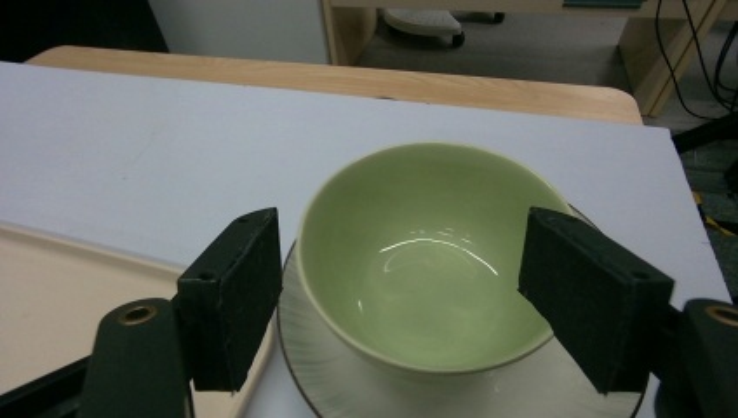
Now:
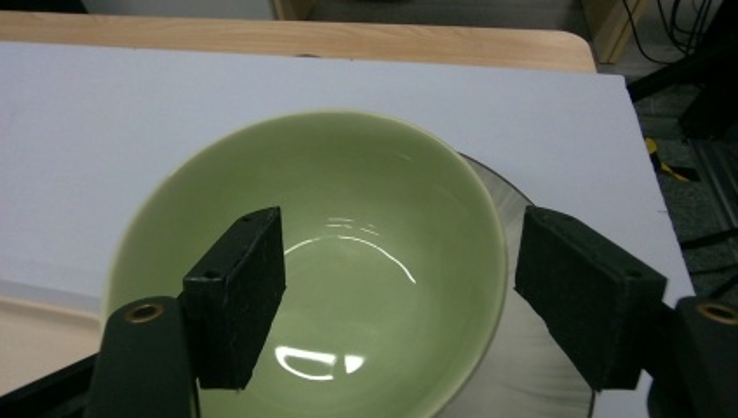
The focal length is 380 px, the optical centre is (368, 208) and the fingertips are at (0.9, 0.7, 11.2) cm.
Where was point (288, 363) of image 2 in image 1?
[395, 332]
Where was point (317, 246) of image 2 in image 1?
[416, 247]
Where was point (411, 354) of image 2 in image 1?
[496, 332]
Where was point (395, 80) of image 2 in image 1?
[466, 123]
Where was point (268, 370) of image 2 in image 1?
[381, 336]
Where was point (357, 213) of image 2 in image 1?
[452, 223]
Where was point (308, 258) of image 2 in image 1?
[409, 256]
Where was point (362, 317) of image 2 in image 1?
[454, 303]
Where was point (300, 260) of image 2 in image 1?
[402, 257]
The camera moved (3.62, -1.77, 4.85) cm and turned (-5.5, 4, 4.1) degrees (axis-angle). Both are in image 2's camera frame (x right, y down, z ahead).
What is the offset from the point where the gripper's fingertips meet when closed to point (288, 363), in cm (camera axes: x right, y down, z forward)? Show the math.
Match in image 1: (395, 332)
Lens distortion: small
Corrected for the turn = (395, 332) rotated by (5.5, -4, -4.1) degrees = (375, 291)
Parallax in x = 375 − 288 = 87 px
Pixels from centre = 375 − 368 = 7 px
Depth = (focal length × move right − pixels from centre × move ahead) ÷ parallax = (380 × 3.62 − 7 × 4.85) ÷ 87 = (1375.6 − 33.95) ÷ 87 = 1341.65 ÷ 87 = 15.4 cm
Right of the camera = (x − centre x) × depth ÷ focal length = (288 − 368) × 15.4 ÷ 380 = -3.2 cm
Down from the camera = (y − centre y) × depth ÷ focal length = (363 − 208) × 15.4 ÷ 380 = 6.3 cm
Offset = (right, down, depth) − fingertips = (-3.2, 6.3, 15.4) − (0.9, 0.7, 11.2) = (-4.1, 5.6, 4.2) cm
Would closing now pinch that exact spot? no
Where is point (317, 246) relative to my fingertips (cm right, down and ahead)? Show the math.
Match in image 1: (416, 247)
Lens distortion: small
Corrected for the turn = (416, 247) rotated by (5.5, -4, -4.1) degrees = (390, 208)
Parallax in x = 390 − 317 = 73 px
Pixels from centre = 390 − 368 = 22 px
Depth = (focal length × move right − pixels from centre × move ahead) ÷ parallax = (380 × 3.62 − 22 × 4.85) ÷ 73 = (1375.6 − 106.7) ÷ 73 = 1268.9 ÷ 73 = 17.4 cm
Right of the camera = (x − centre x) × depth ÷ focal length = (317 − 368) × 17.4 ÷ 380 = -2.3 cm
Down from the camera = (y − centre y) × depth ÷ focal length = (246 − 208) × 17.4 ÷ 380 = 1.7 cm
Offset = (right, down, depth) − fingertips = (-2.3, 1.7, 17.4) − (0.9, 0.7, 11.2) = (-3.2, 1.0, 6.2) cm
Would closing now pinch that exact spot? no
